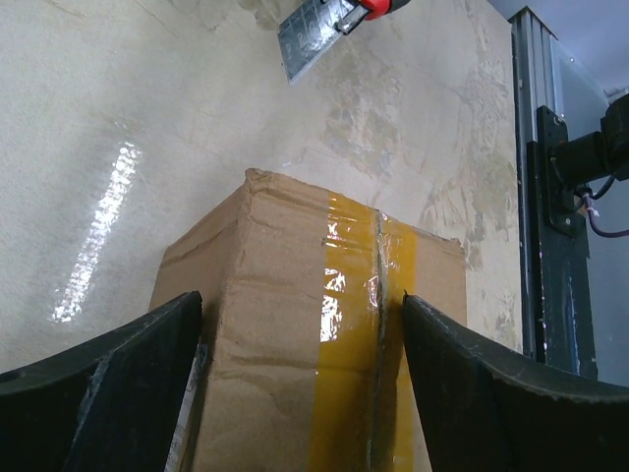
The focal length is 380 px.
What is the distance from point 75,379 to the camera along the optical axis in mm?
71

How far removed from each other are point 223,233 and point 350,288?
0.05 meters

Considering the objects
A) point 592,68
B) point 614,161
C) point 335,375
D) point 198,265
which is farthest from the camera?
point 592,68

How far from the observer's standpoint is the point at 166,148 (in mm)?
254

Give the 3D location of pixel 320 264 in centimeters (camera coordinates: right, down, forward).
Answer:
(0.0, 0.9, 13.6)

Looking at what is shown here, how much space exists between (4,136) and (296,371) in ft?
0.69

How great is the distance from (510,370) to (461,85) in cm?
48.4

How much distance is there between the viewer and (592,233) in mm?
581

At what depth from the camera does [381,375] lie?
13.7 cm

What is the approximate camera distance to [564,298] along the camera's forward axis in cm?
49.3

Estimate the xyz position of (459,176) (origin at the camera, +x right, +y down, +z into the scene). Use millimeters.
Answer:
(158, -71, 435)

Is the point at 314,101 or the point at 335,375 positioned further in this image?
the point at 314,101

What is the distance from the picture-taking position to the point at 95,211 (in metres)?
0.22

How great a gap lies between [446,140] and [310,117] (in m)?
0.19

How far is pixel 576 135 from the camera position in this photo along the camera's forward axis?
0.64 metres

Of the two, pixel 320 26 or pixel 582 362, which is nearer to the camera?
pixel 320 26

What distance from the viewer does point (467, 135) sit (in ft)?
1.52

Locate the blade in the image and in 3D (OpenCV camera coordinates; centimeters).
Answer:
[311,29], at (-0.4, -8.0, 14.6)
